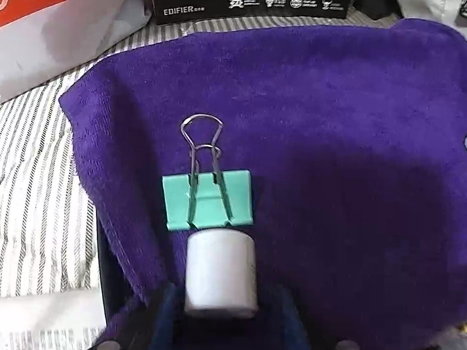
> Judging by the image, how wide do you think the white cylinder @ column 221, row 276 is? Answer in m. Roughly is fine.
0.03 metres.
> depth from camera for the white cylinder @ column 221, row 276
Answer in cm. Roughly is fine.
11 centimetres.
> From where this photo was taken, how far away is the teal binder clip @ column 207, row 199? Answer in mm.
145 millimetres.
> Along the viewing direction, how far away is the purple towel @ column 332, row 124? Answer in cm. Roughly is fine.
19 centimetres.
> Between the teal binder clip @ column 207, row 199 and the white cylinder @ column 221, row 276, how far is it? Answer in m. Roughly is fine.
0.04 metres.
